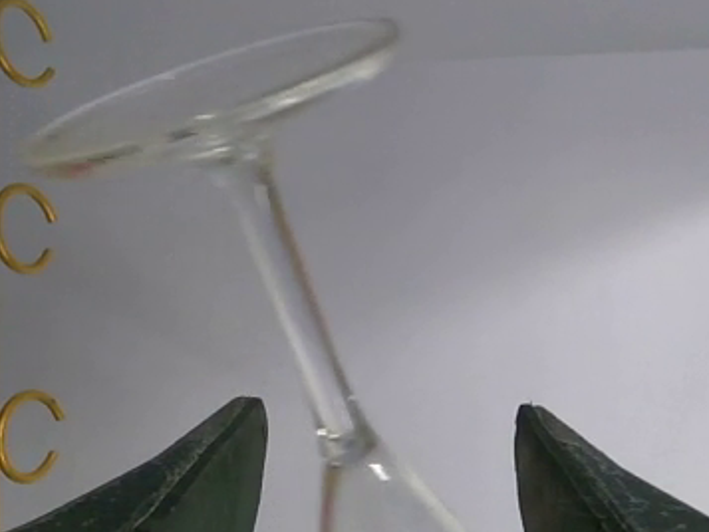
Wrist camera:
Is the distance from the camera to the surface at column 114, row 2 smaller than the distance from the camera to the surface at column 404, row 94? Yep.
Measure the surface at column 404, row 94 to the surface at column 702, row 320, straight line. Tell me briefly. Estimated: 0.410 m.
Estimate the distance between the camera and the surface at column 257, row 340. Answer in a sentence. The depth is 0.846 m.
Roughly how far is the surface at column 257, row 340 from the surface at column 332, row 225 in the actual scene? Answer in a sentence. They're about 0.149 m apart.
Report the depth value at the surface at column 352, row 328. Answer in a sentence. It's 0.840 m away.
